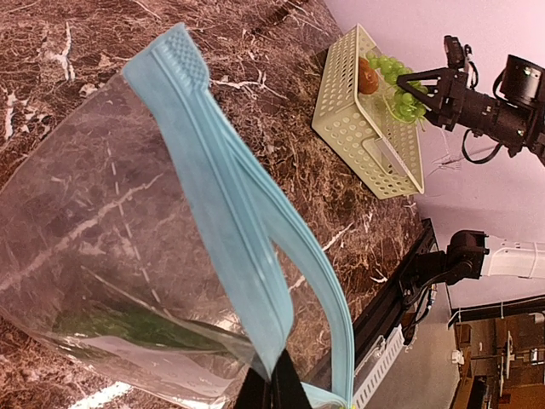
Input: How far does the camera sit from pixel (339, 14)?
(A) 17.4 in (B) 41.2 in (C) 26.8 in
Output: (C)
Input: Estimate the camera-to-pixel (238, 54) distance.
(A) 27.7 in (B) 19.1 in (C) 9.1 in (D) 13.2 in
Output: (D)
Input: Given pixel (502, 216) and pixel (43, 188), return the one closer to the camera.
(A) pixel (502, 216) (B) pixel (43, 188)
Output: (B)
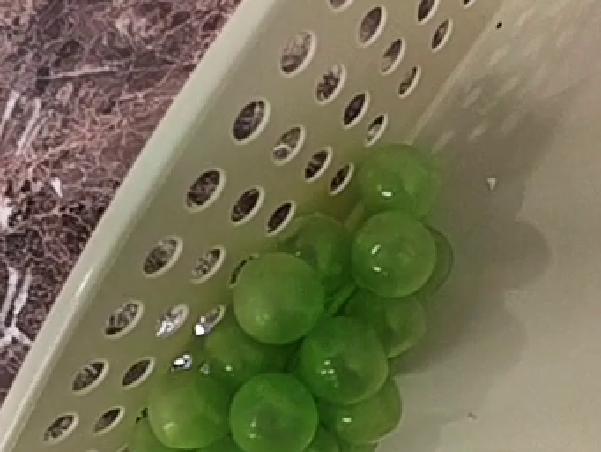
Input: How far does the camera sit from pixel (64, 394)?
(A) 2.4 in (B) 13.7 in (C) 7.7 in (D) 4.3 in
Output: (D)
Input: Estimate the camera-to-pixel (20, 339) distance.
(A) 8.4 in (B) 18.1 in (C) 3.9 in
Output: (A)
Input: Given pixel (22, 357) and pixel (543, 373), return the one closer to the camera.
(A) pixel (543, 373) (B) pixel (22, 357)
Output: (A)
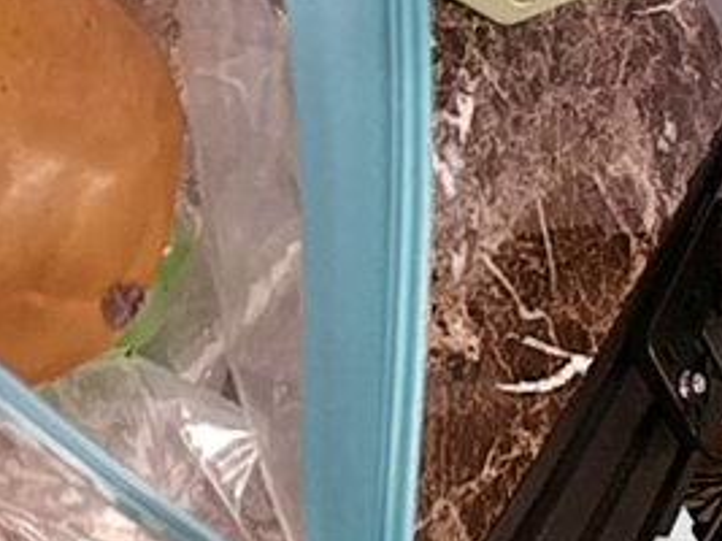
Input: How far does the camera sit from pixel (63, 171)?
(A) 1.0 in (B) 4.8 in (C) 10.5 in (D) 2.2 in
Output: (B)
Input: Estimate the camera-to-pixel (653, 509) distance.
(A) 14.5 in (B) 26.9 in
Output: (A)
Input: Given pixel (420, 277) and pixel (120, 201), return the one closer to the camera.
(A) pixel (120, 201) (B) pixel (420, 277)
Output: (B)
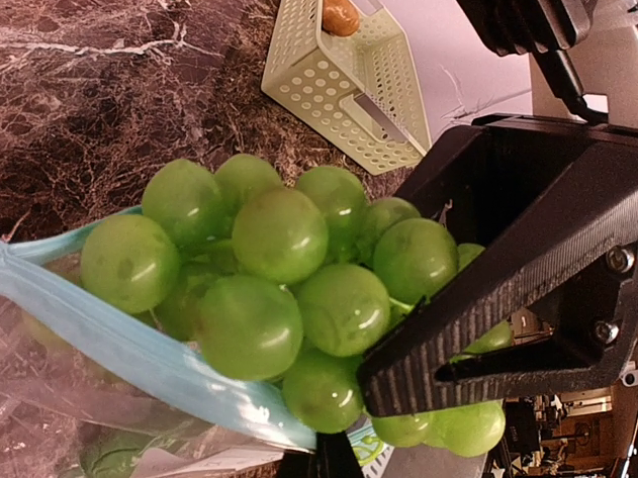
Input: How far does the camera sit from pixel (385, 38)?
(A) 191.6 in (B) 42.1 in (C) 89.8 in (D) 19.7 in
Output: (D)
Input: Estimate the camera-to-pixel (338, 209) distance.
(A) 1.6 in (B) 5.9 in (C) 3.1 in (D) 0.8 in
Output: (C)
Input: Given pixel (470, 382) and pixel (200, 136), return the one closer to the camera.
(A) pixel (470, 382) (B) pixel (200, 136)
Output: (A)
